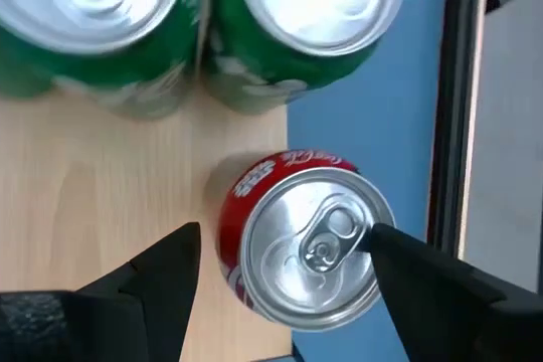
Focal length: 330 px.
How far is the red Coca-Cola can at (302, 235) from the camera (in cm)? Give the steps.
Real size ≈ 5.9 cm
Endpoints: (285, 324), (320, 152)
Size in pixels = √((320 - 285)² + (324 - 152)²) = 176 px
Depth = focal length × real size / size in pixels = 330 × 5.9 / 176 = 11.1 cm
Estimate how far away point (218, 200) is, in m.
0.214
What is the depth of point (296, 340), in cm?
28.0
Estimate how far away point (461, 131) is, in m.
0.289
